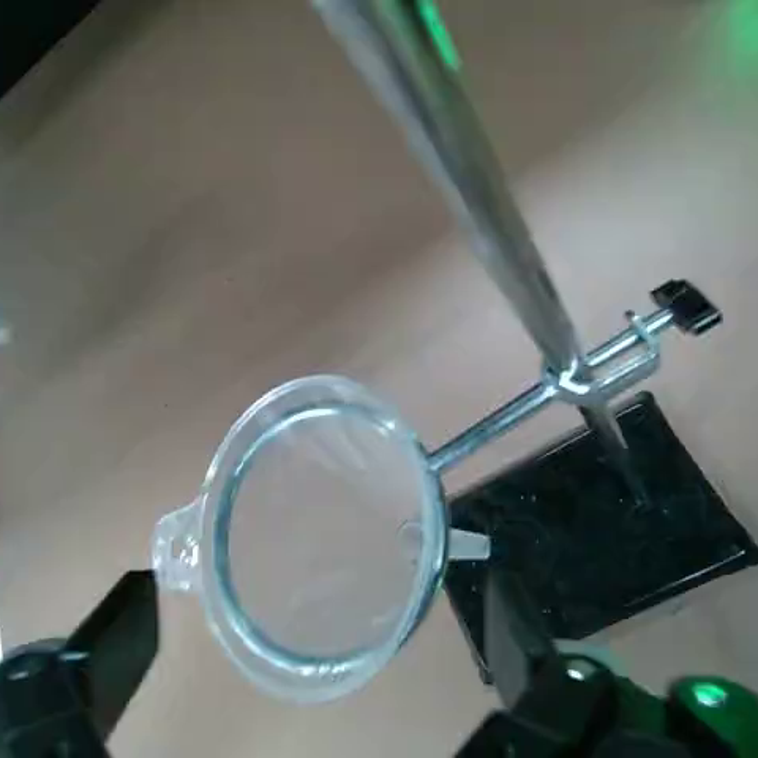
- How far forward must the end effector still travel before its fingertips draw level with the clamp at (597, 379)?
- ~0.7 cm.
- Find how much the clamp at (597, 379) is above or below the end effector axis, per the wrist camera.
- 5.2 cm up.
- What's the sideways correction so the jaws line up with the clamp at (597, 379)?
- 6.9 cm right.
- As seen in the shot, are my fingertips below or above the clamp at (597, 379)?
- Below.
